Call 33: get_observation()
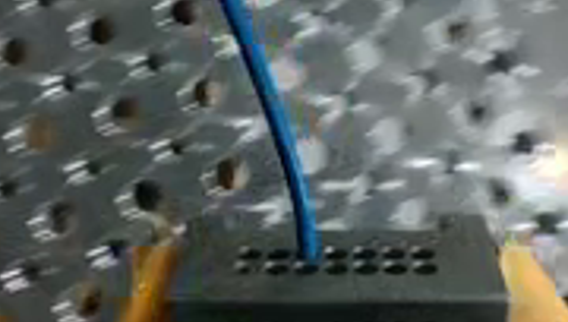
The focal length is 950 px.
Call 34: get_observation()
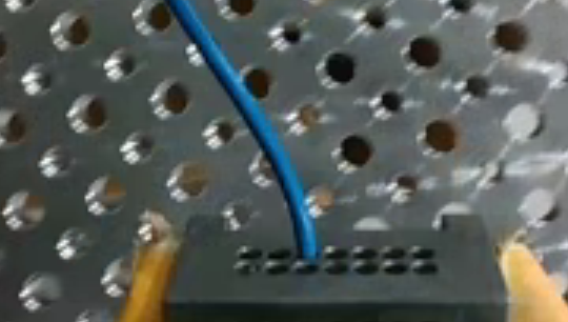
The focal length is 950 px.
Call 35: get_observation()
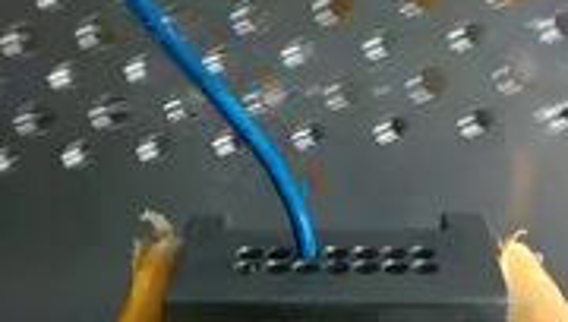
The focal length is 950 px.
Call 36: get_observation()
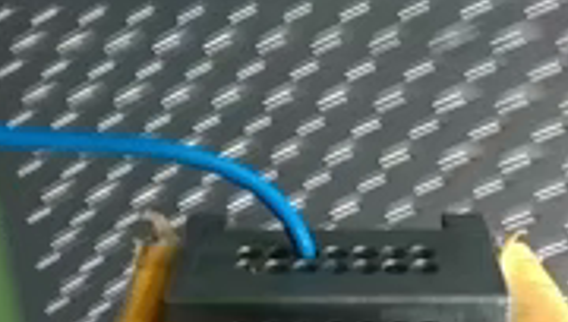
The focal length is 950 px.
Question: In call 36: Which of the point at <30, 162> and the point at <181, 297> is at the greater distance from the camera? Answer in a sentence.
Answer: The point at <30, 162> sits farther back.

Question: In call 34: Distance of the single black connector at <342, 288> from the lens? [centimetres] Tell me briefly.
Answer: Approximately 11.2 centimeters.

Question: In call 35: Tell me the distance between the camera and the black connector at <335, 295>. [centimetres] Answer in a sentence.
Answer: The camera is 11.1 centimeters from the black connector at <335, 295>.

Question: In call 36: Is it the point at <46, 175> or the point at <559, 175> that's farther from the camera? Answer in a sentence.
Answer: The point at <46, 175> is farther.

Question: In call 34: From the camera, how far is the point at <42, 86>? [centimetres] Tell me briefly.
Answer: Close to 22.8 centimeters.

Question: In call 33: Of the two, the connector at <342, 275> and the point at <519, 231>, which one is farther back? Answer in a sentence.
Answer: The point at <519, 231> is deeper.

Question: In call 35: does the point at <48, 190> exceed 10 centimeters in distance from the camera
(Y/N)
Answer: Y

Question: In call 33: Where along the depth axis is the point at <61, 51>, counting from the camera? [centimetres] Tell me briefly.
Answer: 21.8 centimeters or so.

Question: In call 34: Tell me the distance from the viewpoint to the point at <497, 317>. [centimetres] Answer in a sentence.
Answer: The camera is 11.0 centimeters from the point at <497, 317>.

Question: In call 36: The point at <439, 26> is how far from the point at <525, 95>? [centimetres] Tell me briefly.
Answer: About 3.5 centimeters.

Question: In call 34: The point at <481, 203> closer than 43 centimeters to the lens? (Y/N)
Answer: Y

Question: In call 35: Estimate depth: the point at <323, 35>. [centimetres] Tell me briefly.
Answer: Maybe 22.3 centimeters.

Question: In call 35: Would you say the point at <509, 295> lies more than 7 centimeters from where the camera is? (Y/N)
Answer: Y

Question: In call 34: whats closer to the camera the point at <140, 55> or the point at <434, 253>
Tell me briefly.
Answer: The point at <434, 253>.

